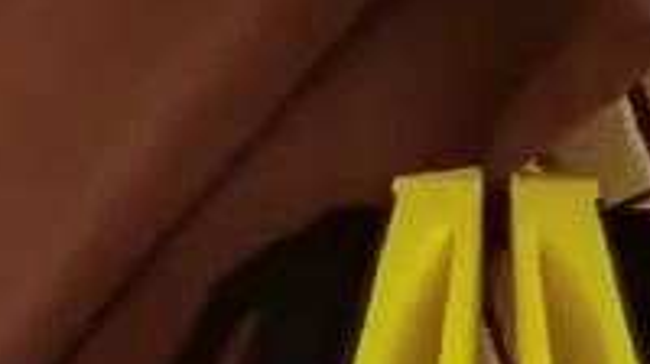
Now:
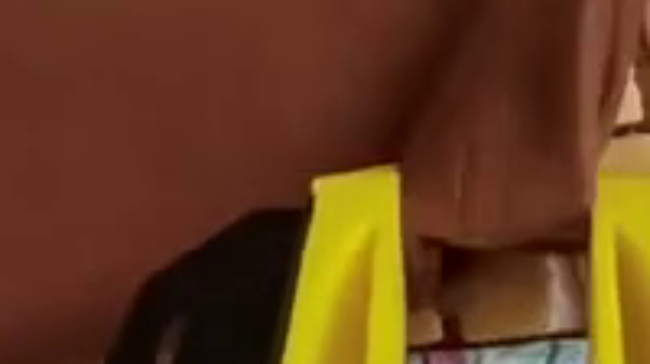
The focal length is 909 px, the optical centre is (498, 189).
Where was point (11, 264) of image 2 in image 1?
out of view
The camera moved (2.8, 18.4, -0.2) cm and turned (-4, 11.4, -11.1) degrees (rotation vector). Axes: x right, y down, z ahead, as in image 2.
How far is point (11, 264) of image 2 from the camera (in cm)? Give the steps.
Same point in image 1: out of view, so can't triangulate
Estimated depth ≈ 22.1 cm
